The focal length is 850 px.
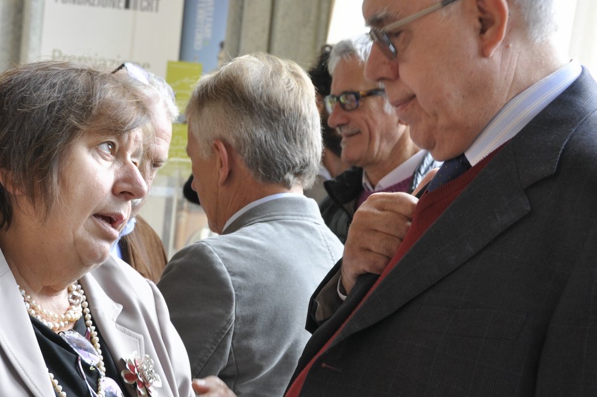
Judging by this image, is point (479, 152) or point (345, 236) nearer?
point (479, 152)

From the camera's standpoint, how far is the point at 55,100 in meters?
1.73

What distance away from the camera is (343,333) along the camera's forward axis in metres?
1.54

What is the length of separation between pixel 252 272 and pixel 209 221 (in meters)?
0.55

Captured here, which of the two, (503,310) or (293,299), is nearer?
(503,310)

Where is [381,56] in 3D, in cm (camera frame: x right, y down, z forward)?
(16, -28, 168)

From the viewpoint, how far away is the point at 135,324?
6.45 feet

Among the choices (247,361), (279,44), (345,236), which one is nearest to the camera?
(247,361)

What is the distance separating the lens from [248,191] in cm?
252

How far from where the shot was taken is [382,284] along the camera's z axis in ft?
5.03

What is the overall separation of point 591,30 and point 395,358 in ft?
9.04

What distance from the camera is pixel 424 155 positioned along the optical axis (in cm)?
340

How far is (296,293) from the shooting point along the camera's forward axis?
2301 mm

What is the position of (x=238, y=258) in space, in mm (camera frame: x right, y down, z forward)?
(-156, 155, 2200)

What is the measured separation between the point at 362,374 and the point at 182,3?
491 centimetres

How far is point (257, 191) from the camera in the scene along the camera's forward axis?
251 centimetres

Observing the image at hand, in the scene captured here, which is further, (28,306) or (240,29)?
(240,29)

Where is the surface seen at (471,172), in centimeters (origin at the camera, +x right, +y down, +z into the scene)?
(32, -5, 162)

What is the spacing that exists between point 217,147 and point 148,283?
554mm

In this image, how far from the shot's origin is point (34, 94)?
1723mm

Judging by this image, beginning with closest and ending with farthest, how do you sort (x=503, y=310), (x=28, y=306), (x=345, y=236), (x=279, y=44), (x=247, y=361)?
(x=503, y=310) < (x=28, y=306) < (x=247, y=361) < (x=345, y=236) < (x=279, y=44)

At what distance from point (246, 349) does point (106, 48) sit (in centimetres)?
379

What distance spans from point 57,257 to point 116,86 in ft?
1.28
